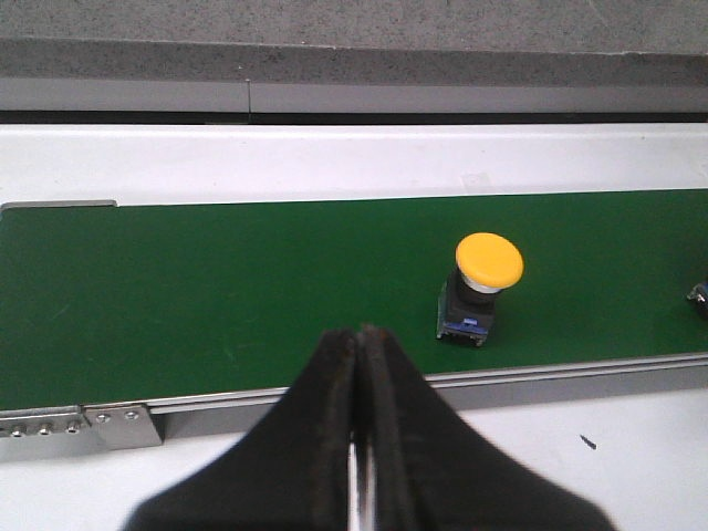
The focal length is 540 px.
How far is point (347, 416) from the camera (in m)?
0.085
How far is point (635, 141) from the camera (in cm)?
61.4
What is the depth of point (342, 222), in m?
0.405
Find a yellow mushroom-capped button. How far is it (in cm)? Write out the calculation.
Pixel: (490, 260)
Opposite edges: (456, 260), (522, 260)
Apparent size = 522 - 456 = 66 px
Physical size ≈ 3.7 cm
Distance from the camera = focal length · physical size / apparent size = 540 · 3.7 / 66 = 30.3 cm
